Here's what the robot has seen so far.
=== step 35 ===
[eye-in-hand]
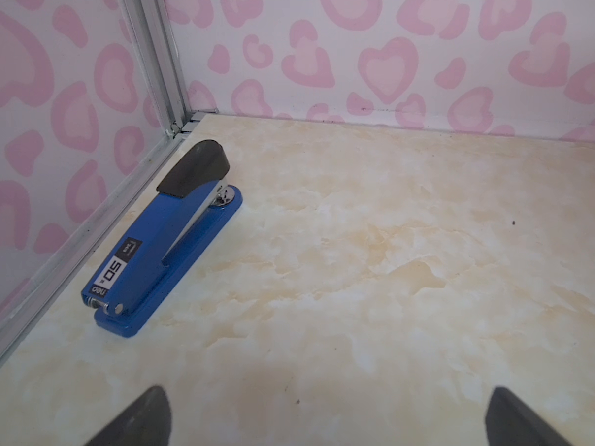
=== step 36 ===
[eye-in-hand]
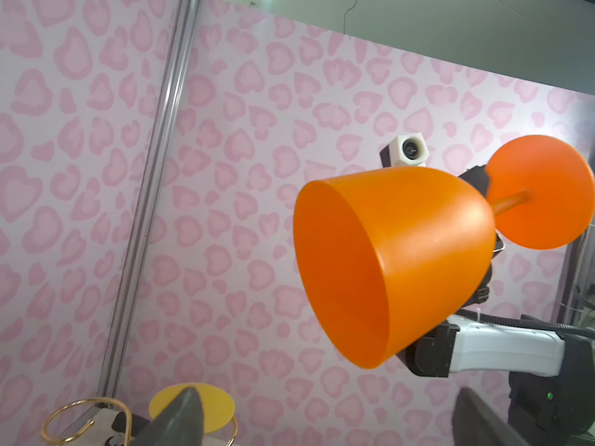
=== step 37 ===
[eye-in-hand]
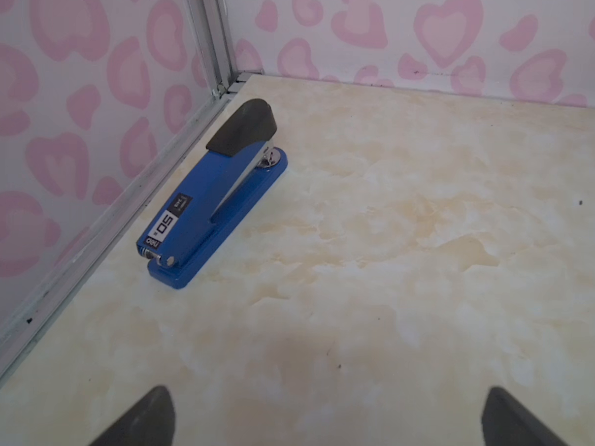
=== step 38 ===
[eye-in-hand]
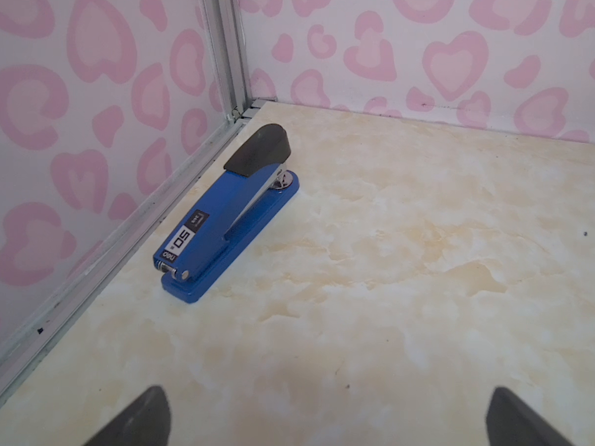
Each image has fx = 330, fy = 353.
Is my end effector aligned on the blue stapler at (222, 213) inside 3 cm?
no

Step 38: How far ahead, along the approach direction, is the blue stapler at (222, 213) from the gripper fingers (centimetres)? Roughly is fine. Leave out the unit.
16

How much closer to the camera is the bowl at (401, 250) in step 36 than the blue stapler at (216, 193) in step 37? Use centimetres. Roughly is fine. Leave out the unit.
12

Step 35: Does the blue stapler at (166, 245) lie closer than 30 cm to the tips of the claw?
yes

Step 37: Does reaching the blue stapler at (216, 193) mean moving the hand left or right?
left

